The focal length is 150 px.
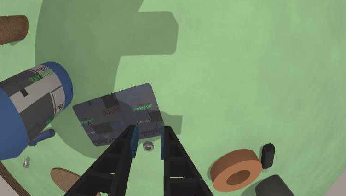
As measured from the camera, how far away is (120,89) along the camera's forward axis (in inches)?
4.85

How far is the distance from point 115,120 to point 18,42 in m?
0.147

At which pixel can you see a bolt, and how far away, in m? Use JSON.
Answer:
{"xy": [43, 136], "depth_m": 0.130}

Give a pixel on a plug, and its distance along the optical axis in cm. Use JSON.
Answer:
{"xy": [267, 157], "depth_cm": 15.1}

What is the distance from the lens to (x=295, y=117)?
14.5 cm

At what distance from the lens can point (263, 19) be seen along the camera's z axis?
0.332 ft

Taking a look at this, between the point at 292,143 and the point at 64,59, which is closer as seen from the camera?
the point at 64,59

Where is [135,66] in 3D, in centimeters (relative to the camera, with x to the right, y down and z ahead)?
(-2.9, -2.6, 11.6)

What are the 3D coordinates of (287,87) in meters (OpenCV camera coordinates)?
(0.123, -0.011, 0.128)

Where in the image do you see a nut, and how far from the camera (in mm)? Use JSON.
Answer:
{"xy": [148, 148], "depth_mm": 148}

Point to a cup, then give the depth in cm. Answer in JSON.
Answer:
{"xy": [276, 195], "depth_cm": 15.6}

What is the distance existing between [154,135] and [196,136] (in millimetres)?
42

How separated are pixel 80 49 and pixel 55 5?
0.171ft

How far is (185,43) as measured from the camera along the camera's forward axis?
11.0 cm

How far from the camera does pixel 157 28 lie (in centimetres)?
10.4

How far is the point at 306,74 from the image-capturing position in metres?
0.122

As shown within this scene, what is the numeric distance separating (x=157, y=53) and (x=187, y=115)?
0.200 ft

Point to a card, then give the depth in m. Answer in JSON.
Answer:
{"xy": [120, 114], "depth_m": 0.132}

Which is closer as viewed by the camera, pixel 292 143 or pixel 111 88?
pixel 111 88

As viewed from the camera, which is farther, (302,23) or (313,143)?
(313,143)

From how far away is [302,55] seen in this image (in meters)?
0.113

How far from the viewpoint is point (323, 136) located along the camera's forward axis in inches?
6.70

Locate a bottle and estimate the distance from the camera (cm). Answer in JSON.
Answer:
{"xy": [17, 112], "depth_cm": 5.5}
